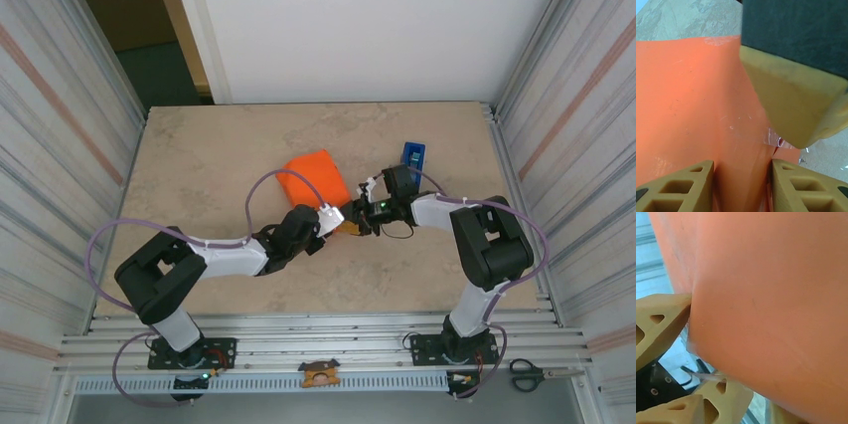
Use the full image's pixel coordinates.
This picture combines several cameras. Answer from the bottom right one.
* **the surface at (676, 362)-the surface at (723, 343) closer to camera:** surface at (723, 343)
* **the surface at (656, 423) z-depth (centimetres):** 7.2
* **closer to camera (the surface at (667, 391) vs the surface at (647, 250)):** surface at (667, 391)
* **est. distance the surface at (693, 350) to the surface at (723, 343) (centimetres):** 4.4
* **the surface at (667, 391)–the surface at (647, 250) distance (centimetres):** 58.2
* **lens-to-surface at (648, 321) distance (centimetres):** 11.2
